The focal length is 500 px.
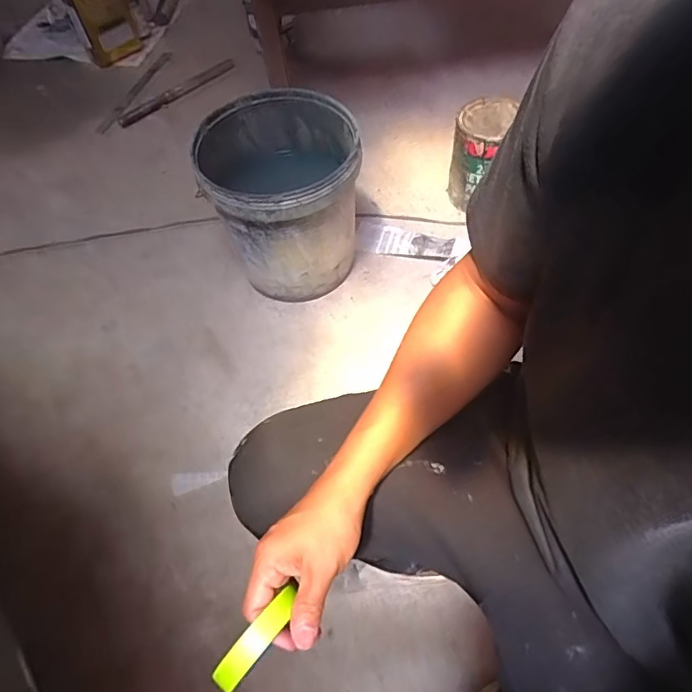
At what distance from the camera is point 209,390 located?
1.00 m

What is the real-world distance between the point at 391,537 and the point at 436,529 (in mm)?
46

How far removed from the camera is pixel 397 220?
4.062 feet

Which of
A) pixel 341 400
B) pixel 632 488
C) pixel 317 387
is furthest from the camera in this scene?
pixel 317 387

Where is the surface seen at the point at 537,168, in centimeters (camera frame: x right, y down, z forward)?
(10.4, -9.7, 27.4)

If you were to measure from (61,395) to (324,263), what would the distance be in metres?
0.59

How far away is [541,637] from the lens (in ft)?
1.30

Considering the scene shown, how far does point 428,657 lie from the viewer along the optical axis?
29.24 inches

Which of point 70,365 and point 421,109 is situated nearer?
point 70,365

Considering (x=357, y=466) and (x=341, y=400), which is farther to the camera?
(x=341, y=400)

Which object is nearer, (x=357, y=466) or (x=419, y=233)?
(x=357, y=466)

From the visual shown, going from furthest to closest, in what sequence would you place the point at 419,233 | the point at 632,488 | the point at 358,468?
the point at 419,233, the point at 358,468, the point at 632,488

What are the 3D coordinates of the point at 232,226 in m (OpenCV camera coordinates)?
(-0.213, -0.224, 0.942)

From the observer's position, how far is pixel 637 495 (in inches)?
9.87

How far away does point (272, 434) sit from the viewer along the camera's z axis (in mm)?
500

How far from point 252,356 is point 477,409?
0.66 m

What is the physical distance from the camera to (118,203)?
1352 millimetres

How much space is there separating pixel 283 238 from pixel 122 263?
502 millimetres

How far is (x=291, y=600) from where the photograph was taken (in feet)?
1.29

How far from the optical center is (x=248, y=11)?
1.61 metres

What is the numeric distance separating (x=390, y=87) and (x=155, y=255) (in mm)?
851

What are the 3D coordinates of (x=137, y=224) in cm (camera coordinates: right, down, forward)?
(-52.1, -30.3, 126.2)

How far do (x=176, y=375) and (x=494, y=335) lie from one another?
0.78m
